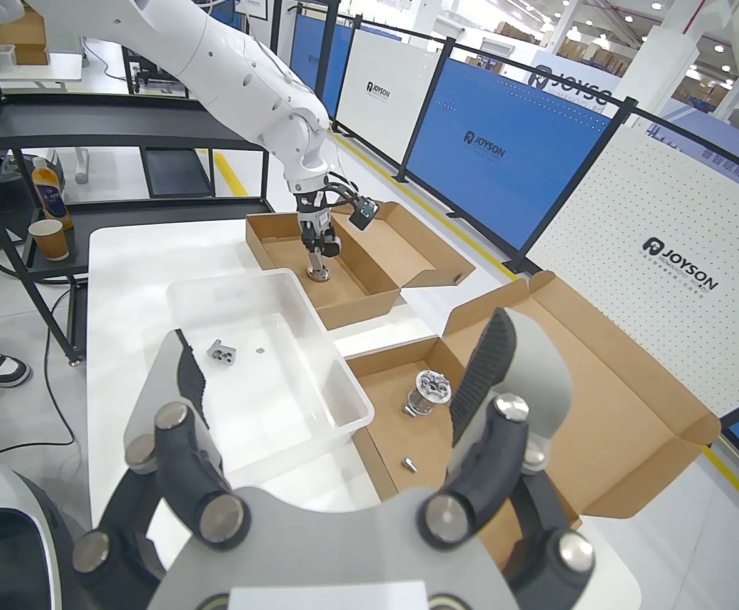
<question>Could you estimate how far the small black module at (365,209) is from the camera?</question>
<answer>I'd say 0.537 m.</answer>
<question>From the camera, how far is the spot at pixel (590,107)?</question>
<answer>Looks like 1.649 m.</answer>
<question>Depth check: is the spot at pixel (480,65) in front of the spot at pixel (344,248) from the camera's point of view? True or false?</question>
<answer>false</answer>
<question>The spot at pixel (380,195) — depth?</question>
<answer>Somewhere near 2.379 m.</answer>
